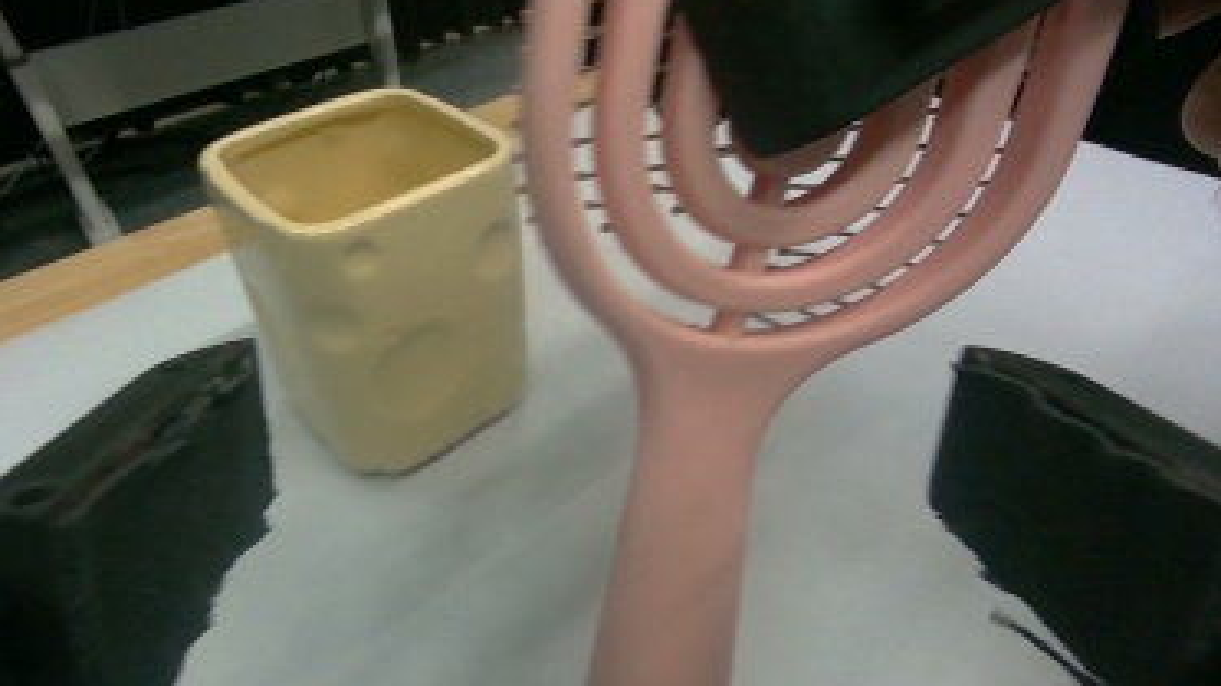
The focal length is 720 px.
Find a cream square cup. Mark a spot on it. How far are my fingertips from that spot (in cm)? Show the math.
Where the fingertips would meet: at (595, 396), depth ~ 11.4 cm
Cream square cup: at (359, 188), depth ~ 27.7 cm
Ahead = object depth - fingertip depth = 27.7 - 11.4 = 16.3 cm
Right of the fingertips ~ -7.8 cm
Down from the fingertips ~ -7.0 cm
Total distance = sqrt(ahead**2 + right**2 + down**2) = sqrt(16.3**2 + (-7.8)**2 + (-7.0)**2) = 19.4 cm
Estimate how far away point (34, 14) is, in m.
1.344
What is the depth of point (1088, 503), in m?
0.068
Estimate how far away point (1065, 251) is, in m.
0.360
